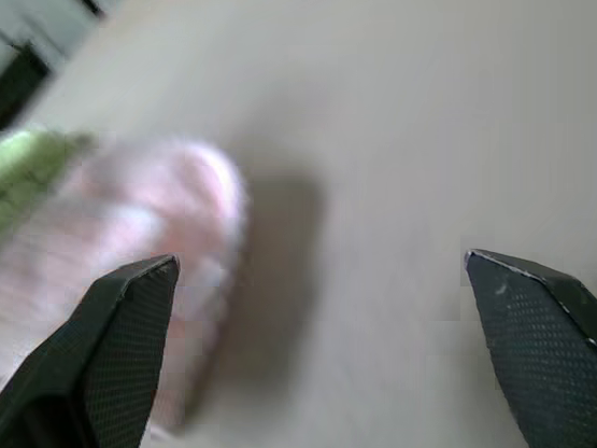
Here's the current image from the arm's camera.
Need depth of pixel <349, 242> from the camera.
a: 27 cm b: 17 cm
b: 17 cm
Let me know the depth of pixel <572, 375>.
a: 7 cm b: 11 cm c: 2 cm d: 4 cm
a: 7 cm
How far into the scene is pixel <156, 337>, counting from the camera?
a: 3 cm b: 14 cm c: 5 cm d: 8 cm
d: 8 cm
